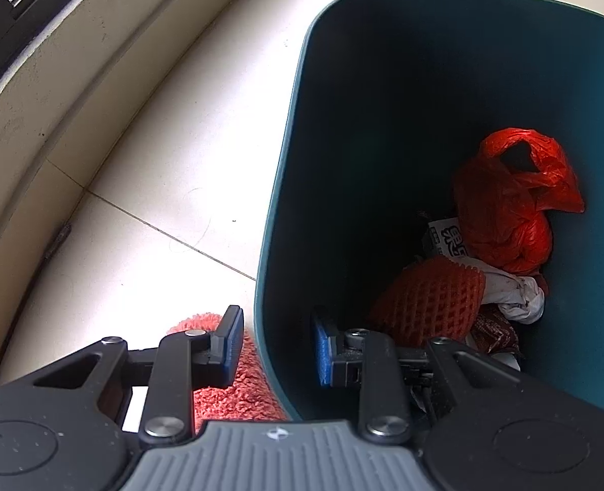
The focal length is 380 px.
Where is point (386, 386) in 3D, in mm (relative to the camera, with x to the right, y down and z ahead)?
(19, 31, 77)

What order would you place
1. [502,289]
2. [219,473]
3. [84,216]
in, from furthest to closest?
1. [84,216]
2. [502,289]
3. [219,473]

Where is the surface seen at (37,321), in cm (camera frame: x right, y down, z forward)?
(-37.4, 11.5, 43.4)

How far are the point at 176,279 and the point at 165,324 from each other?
0.054m

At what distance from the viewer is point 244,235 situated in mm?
427

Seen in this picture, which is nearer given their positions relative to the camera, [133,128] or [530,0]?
[530,0]

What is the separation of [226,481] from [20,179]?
1.614 ft

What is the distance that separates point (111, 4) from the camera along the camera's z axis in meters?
0.377

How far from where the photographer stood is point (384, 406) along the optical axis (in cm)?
7.1

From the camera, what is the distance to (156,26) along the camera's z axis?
46.6 cm

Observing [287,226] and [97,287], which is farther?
[97,287]

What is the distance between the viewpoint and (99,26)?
0.380 metres

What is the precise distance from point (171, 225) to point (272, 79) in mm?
249

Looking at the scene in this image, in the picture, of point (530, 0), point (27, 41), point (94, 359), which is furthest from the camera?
point (27, 41)

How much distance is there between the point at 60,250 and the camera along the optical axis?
0.463 metres

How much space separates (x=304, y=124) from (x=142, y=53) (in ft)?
1.581

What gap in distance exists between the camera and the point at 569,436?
0.053 metres

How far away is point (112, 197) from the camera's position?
1.562 ft

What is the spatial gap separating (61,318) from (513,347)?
531 mm

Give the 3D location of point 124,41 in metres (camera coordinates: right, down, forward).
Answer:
(-0.248, -0.285, 0.431)

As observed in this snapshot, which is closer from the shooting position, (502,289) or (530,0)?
(530,0)

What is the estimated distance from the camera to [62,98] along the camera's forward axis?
38.6 centimetres

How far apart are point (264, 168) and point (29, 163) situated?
1.017 feet
